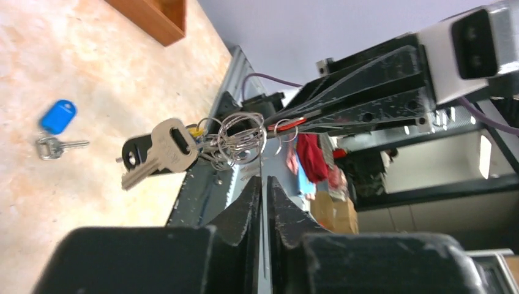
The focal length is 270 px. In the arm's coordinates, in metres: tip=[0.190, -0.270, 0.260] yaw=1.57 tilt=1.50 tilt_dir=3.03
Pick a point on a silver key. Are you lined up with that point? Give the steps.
Silver key: pixel (51, 147)
Spot straight below the gripper: (46, 237)
Offset right in the image ≈ -0.033 m
Offset up in the image ≈ 0.086 m
Image right, in the arm's axes = (cos(yaw), sin(yaw)) = (cos(1.57), sin(1.57)) = (0.001, 1.000)
Image up, in the arm's axes = (-sin(yaw), cos(yaw)) = (-1.000, 0.001)
Move = offset right · image right + offset up · image up = -0.033 · (0.001, 1.000) + 0.086 · (-1.000, 0.001) = (-0.086, -0.033) m
New position = tip + move = (0.190, -0.270) + (-0.086, -0.033) = (0.104, -0.303) m
Length of the move = √((-0.086)² + (-0.033)²) = 0.092 m
Lined up (within 0.02 m)? 0.092 ≥ 0.02, so no
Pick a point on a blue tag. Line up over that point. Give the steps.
Blue tag: pixel (60, 114)
Spot straight below the gripper: (46, 237)
Offset right in the image ≈ -0.040 m (measured in the arm's xy plane; from this camera angle, the point appears right of the landing spot)
Offset up in the image ≈ 0.124 m
Image right, in the arm's axes = (cos(yaw), sin(yaw)) = (cos(1.57), sin(1.57)) = (0.001, 1.000)
Image up, in the arm's axes = (-sin(yaw), cos(yaw)) = (-1.000, 0.001)
Move = offset right · image right + offset up · image up = -0.040 · (0.001, 1.000) + 0.124 · (-1.000, 0.001) = (-0.124, -0.040) m
New position = tip + move = (0.190, -0.270) + (-0.124, -0.040) = (0.066, -0.310) m
Length of the move = √((-0.124)² + (-0.040)²) = 0.130 m
Lined up to begin with (within 0.02 m)? 0.130 ≥ 0.02, so no
